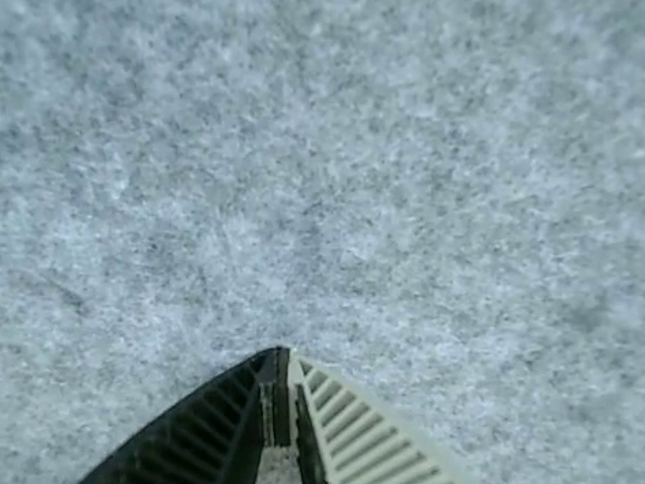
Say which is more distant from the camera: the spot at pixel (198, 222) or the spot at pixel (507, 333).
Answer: spot at pixel (507, 333)
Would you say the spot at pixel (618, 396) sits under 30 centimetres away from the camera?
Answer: Yes
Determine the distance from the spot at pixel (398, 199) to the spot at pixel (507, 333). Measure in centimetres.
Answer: 4.5
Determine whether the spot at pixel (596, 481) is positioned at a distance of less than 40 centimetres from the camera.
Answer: Yes
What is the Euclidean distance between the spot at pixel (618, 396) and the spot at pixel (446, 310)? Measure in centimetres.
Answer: 3.7
